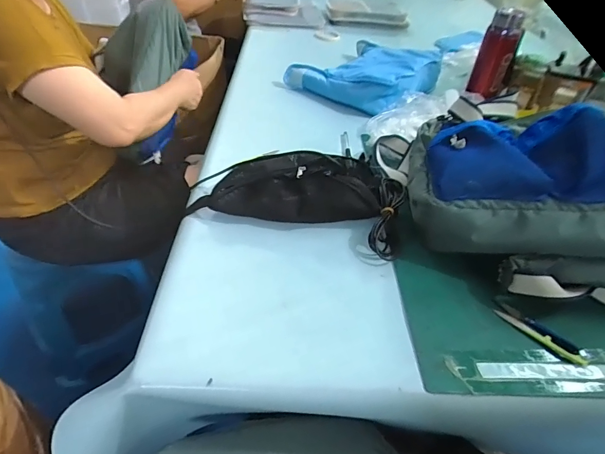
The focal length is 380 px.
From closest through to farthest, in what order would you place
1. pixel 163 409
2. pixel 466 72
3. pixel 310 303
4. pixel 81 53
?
1. pixel 163 409
2. pixel 310 303
3. pixel 81 53
4. pixel 466 72

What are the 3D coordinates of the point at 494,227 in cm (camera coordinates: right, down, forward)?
(27.3, 0.0, 53.8)

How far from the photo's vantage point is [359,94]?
0.903 m

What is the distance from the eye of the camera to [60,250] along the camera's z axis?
791 mm

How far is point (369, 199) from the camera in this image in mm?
596

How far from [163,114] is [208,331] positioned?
0.472 metres

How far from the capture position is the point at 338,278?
53.6 cm

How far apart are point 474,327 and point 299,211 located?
29.5cm

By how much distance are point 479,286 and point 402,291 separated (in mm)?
111

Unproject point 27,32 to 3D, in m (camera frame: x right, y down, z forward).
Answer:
(-0.419, -0.297, 0.570)

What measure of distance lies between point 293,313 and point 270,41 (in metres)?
1.137

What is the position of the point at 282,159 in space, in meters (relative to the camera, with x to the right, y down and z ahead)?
(-0.036, -0.121, 0.674)

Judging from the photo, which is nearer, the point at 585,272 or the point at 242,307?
the point at 242,307

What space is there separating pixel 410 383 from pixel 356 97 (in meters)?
0.683

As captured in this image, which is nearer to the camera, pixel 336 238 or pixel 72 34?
pixel 336 238

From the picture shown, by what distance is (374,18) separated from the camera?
144.0 cm

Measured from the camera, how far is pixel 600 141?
1.754 ft

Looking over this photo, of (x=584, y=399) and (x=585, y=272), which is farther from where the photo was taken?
(x=585, y=272)

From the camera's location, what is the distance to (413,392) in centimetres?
43.1

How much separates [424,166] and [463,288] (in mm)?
221

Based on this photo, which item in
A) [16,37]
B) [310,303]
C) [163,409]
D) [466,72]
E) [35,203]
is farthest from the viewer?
[466,72]

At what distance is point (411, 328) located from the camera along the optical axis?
1.606 feet

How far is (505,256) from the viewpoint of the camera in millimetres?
547
